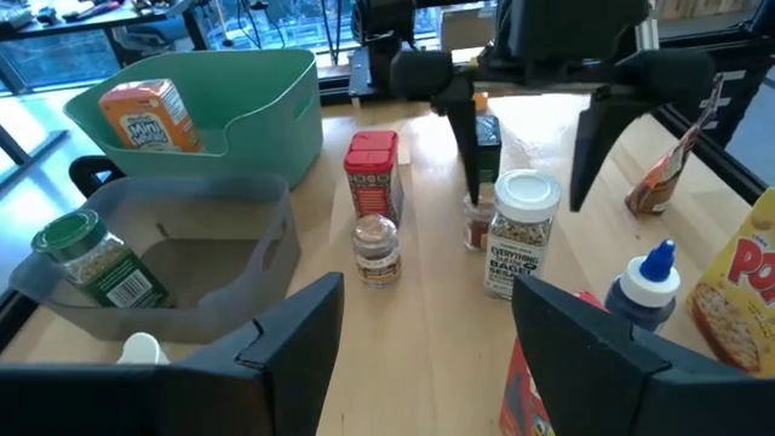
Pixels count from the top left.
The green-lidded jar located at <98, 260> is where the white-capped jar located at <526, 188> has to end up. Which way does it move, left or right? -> left
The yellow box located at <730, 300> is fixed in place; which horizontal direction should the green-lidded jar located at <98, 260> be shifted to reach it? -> right
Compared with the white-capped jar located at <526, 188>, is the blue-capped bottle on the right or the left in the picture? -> right
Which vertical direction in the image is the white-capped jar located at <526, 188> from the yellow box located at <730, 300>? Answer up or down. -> up
